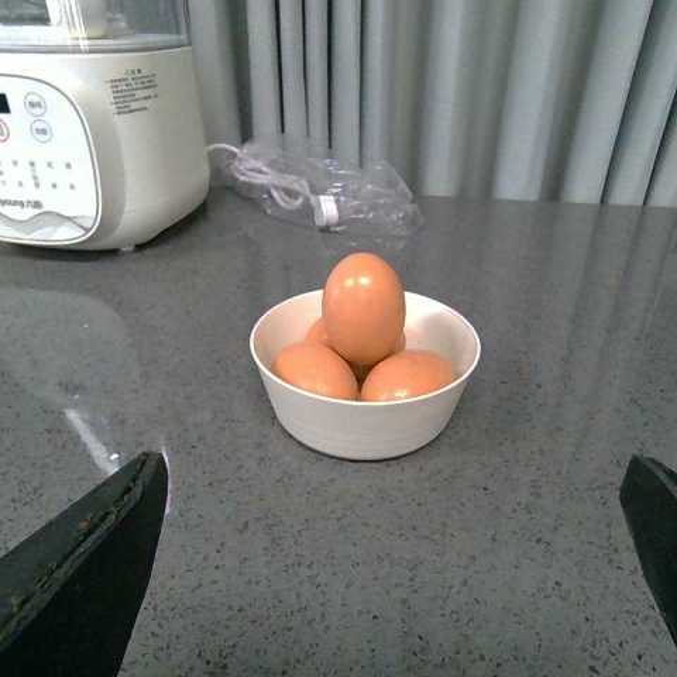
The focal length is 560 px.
How far must the end effector move forward until its tips are level with the smooth orange-brown egg @ x=363, y=309, in millimeters? Tell me briefly.
170 mm.
Would the tool's pointing direction hit within 20 mm of the smooth orange-brown egg @ x=363, y=309? Yes or no?
no
